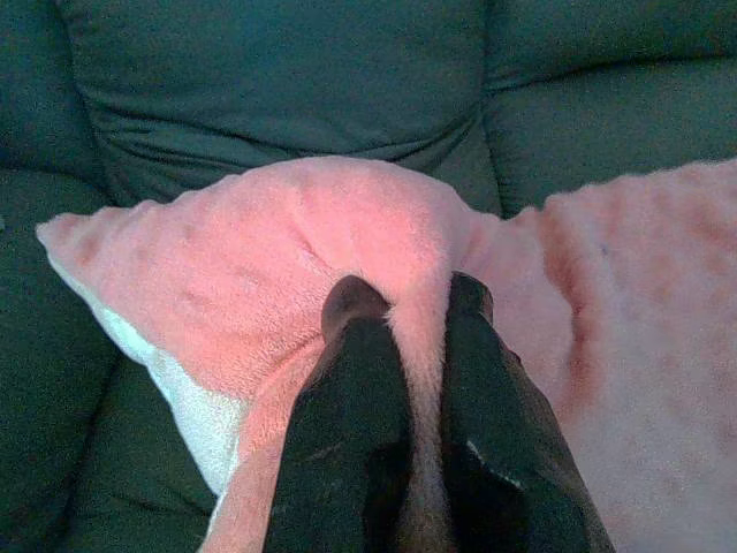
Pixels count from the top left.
Distance of point (x=82, y=495) from the lens? -> 34.5 cm
Distance of point (x=265, y=202) from the lens? -> 12.8 cm
Distance of point (x=348, y=381) from the lens? -> 6.4 cm
